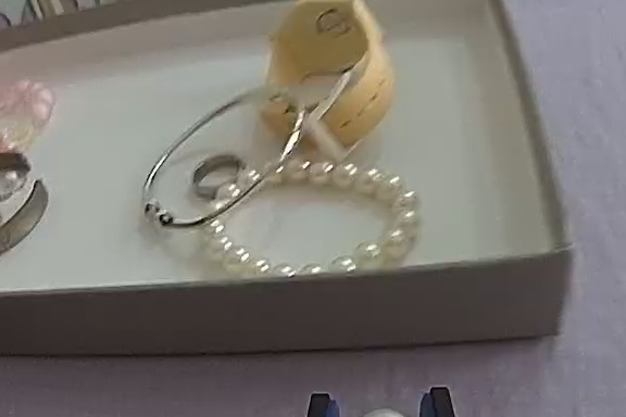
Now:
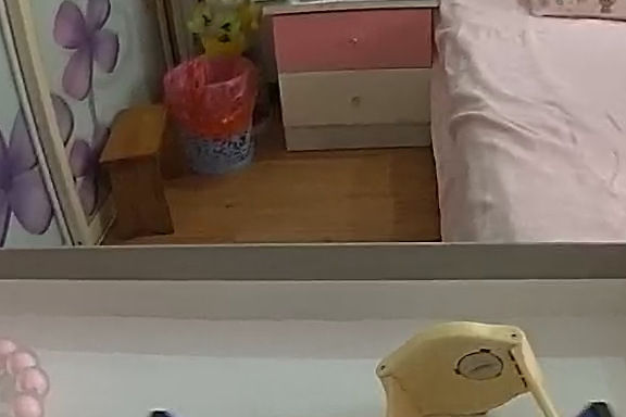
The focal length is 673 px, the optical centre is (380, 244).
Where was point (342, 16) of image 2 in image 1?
out of view
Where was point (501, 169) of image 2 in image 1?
hidden
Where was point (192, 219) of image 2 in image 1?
hidden
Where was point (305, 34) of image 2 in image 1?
out of view
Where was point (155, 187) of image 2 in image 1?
hidden
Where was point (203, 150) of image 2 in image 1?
hidden
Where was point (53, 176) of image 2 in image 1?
hidden
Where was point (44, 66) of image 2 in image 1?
out of view
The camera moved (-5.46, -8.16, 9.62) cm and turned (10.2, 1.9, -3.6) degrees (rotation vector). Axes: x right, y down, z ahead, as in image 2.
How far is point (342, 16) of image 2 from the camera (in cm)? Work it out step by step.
Match in image 1: out of view, so can't triangulate
Depth: about 171.9 cm
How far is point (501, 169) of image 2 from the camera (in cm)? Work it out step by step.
Match in image 1: hidden, so can't triangulate
Depth: about 97.2 cm
